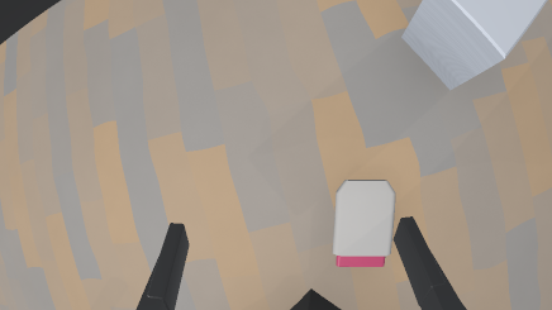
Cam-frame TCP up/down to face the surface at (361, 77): Up
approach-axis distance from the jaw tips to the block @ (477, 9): 1.7 centimeters
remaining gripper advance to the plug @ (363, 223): 1.9 centimeters
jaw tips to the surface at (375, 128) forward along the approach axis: 5.1 centimeters
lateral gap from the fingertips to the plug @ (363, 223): Right: 3.5 centimeters
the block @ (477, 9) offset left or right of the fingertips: Right: 6.7 centimeters
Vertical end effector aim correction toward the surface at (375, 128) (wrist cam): Up
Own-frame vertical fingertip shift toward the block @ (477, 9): Up
